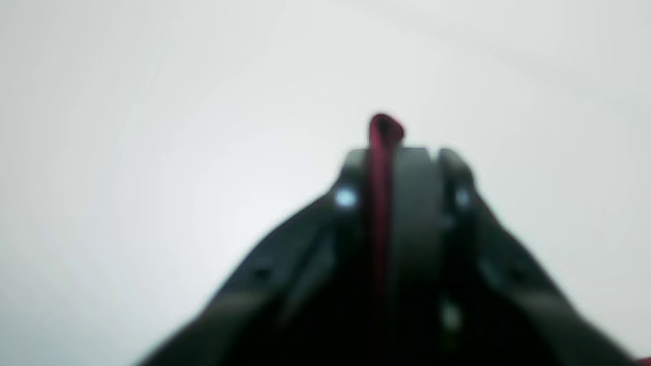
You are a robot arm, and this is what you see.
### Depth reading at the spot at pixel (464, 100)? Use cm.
32.5

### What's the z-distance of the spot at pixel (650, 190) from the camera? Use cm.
28.8

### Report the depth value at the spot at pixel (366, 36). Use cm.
35.8

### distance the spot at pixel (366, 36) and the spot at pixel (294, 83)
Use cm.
5.8

